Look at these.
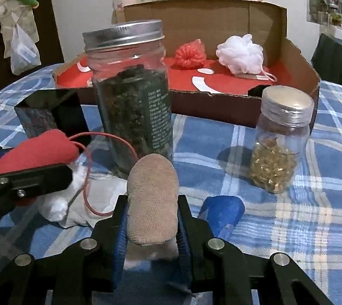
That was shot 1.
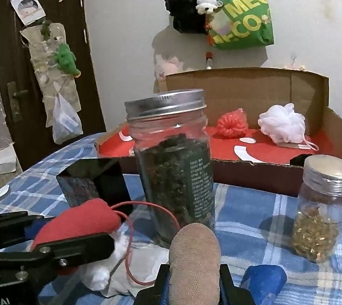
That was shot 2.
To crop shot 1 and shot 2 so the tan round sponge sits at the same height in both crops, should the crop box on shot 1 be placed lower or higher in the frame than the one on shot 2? higher
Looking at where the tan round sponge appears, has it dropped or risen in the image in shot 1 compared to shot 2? risen
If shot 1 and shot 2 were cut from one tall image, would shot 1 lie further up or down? down
